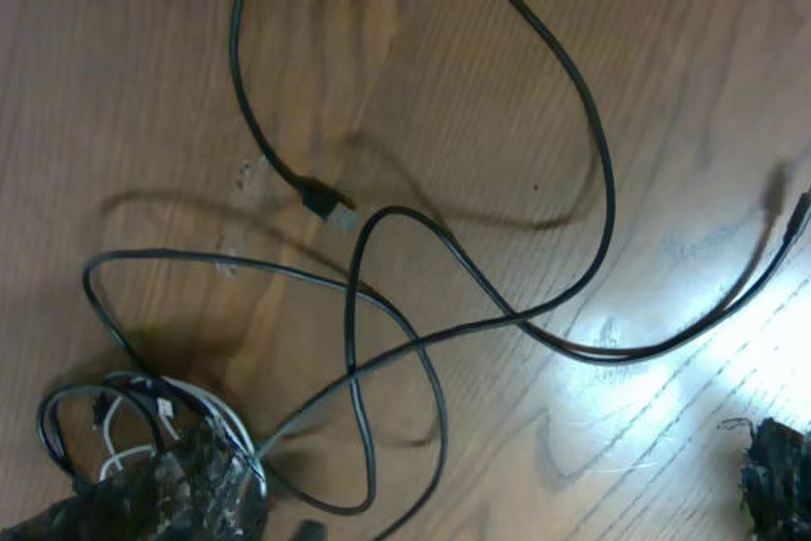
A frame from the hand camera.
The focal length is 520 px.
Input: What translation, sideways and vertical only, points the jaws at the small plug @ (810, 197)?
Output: 17.2 centimeters right; 0.2 centimeters up
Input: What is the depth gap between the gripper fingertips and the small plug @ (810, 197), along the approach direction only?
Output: 19.1 centimeters
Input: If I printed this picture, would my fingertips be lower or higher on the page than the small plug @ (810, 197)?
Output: lower
